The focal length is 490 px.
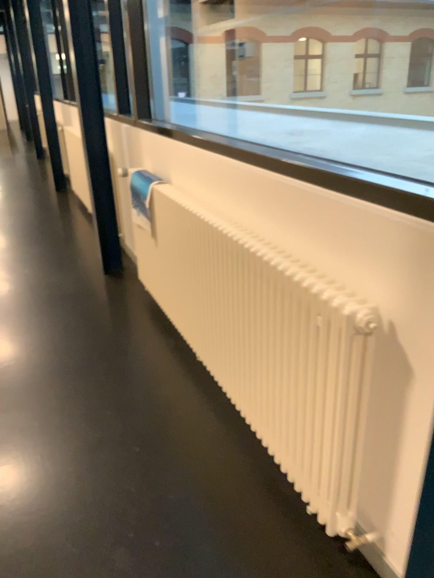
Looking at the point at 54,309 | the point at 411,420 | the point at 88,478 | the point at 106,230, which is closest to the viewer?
the point at 411,420

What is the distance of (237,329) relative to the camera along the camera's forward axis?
6.12 ft

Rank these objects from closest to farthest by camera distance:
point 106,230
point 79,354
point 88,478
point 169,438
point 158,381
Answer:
1. point 88,478
2. point 169,438
3. point 158,381
4. point 79,354
5. point 106,230

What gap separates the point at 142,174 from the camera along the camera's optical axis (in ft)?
9.91

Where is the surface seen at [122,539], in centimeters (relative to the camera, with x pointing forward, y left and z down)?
(156, 30, 83)

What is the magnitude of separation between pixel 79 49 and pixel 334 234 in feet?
8.49

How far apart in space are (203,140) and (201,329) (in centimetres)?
89

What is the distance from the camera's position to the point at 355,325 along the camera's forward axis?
1.15 meters

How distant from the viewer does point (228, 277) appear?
73.2 inches

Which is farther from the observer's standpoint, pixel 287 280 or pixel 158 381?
pixel 158 381

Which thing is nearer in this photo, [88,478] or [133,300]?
[88,478]

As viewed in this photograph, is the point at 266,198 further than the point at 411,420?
Yes

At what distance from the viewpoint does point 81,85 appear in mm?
3230

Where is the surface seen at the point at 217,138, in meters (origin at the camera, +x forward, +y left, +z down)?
(2.22, 0.00, -0.66)

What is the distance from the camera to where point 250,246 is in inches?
64.3

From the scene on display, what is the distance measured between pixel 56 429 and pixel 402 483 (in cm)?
146

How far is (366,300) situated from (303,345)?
0.85 feet

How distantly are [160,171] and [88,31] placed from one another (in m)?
1.14

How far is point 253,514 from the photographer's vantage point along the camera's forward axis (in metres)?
1.63

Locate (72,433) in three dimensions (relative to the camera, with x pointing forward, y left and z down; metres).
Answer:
(2.03, 0.60, 0.63)

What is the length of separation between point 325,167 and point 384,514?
1.01 meters

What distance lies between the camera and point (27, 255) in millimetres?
4129

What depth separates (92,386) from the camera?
7.69ft
